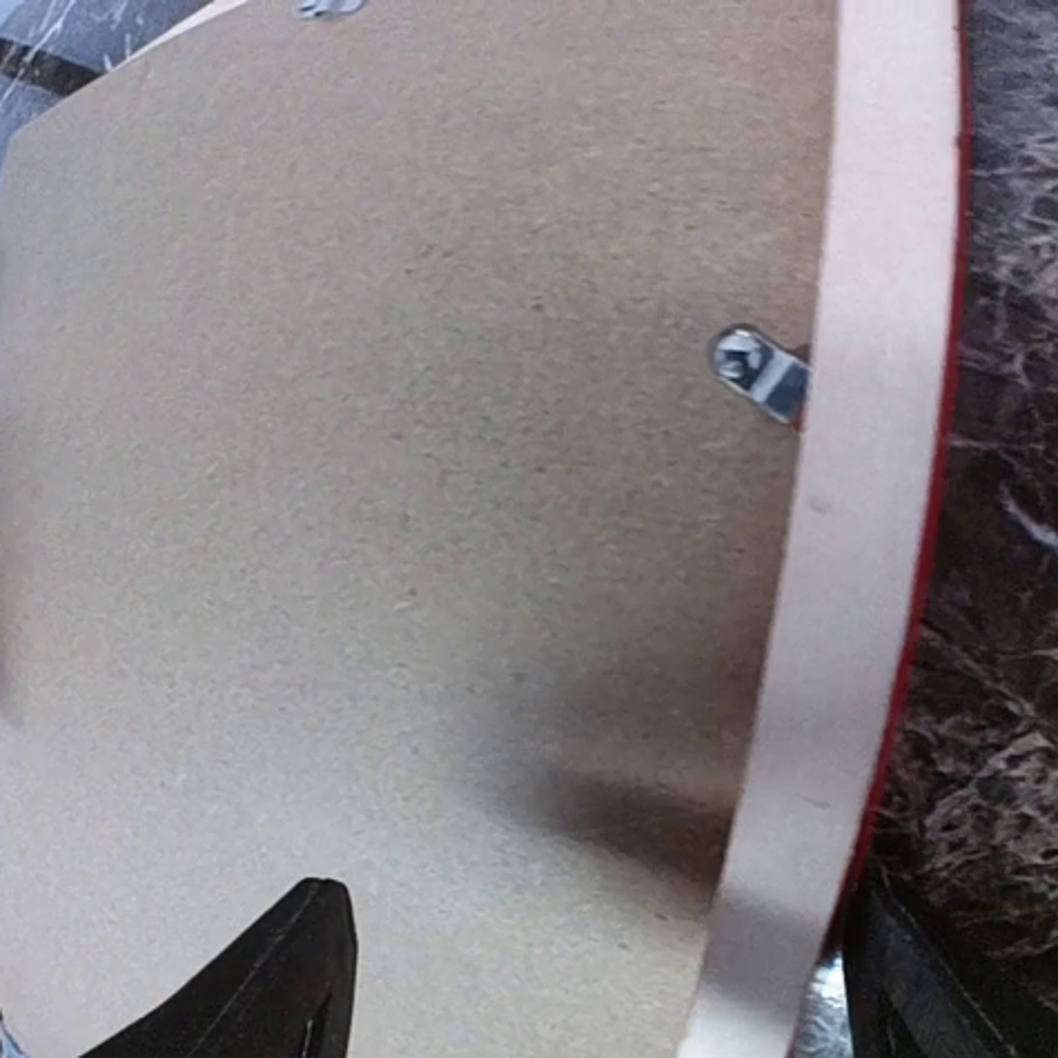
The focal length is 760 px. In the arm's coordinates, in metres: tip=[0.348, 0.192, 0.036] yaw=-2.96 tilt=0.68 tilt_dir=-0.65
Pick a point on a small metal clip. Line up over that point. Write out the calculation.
Small metal clip: at (753, 366)
Where the gripper would land: (657, 875)
Offset right in the picture ≈ 0.015 m
Offset up in the picture ≈ 0.077 m
Picture right, in the arm's axes = (cos(yaw), sin(yaw)) = (cos(-2.96), sin(-2.96)) = (-0.984, -0.181)
Picture up, in the arm's axes = (-sin(yaw), cos(yaw)) = (0.181, -0.984)
Move = offset right * picture right + offset up * picture up = 0.015 * (-0.984, -0.181) + 0.077 * (0.181, -0.984) = (-0.001, -0.078) m
Goal = tip + move = (0.348, 0.192) + (-0.001, -0.078) = (0.347, 0.114) m
Length of the move = sqrt((-0.001)^2 + (-0.078)^2) = 0.078 m
Lined up already (within 0.02 m)? 0.078 >= 0.02, so no
